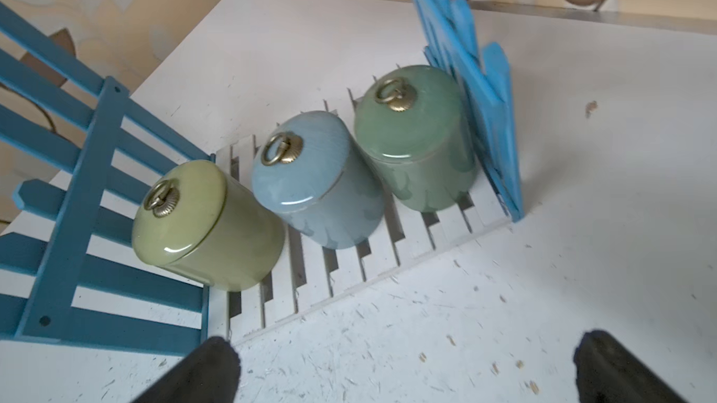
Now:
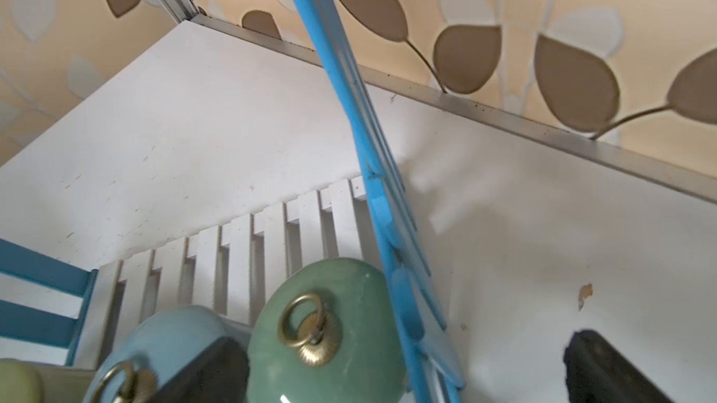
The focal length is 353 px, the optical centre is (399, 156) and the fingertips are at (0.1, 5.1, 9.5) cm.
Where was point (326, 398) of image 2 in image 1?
[411, 123]
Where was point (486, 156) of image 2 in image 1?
[506, 35]
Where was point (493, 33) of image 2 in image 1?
out of view
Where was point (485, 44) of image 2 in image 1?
out of view
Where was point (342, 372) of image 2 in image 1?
[420, 110]
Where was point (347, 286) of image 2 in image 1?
[412, 72]
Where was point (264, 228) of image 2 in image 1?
[337, 107]
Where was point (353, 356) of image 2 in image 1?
[426, 102]
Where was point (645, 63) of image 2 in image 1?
out of view
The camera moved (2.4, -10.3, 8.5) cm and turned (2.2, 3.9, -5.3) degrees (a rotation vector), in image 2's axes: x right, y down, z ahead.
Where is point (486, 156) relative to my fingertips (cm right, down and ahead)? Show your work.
Match in image 1: (506, 35)
Lens distortion: small, but non-square pixels can throw off triangulation
Depth by eye ~ 32.9 cm
Right of the camera = (x - centre x) * depth / focal length = (486 - 399) * 32.9 / 353 = 8.1 cm
Down from the camera = (y - centre y) * depth / focal length = (156 - 156) * 32.9 / 353 = 0.0 cm
Offset = (right, down, depth) - fingertips = (8.1, 0.0, 32.9) - (0.1, 5.1, 9.5) = (8.0, -5.1, 23.4) cm
Between the fingers? no
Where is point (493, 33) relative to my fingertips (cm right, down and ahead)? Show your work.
Match in image 1: out of view, so can't triangulate
Depth by eye ~ 30.0 cm
Right of the camera ~ 8.0 cm
Down from the camera ~ -9.7 cm
Offset = (right, down, depth) - fingertips = (8.0, -9.7, 30.0) - (0.1, 5.1, 9.5) = (7.9, -14.8, 20.5) cm
Between the fingers? no
